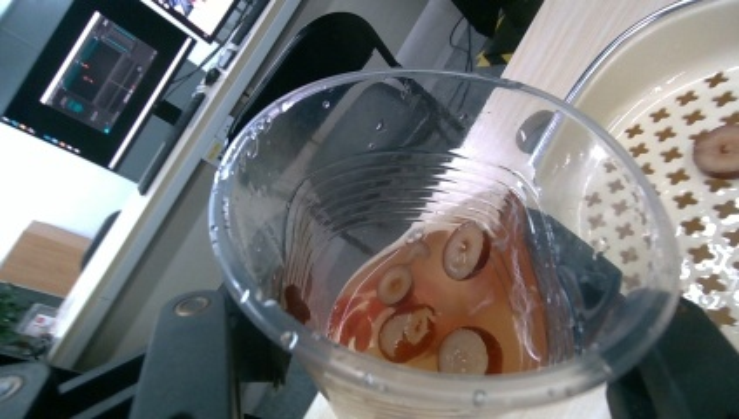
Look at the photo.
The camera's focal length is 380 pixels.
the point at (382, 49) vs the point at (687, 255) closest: The point at (687, 255).
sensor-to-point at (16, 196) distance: 1.52 m.
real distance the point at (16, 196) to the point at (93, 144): 0.40 m.
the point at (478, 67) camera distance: 1.54 m.
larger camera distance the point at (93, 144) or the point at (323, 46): The point at (93, 144).
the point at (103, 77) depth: 1.41 m.
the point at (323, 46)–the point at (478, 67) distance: 0.99 m.
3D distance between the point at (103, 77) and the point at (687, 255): 1.77 m.
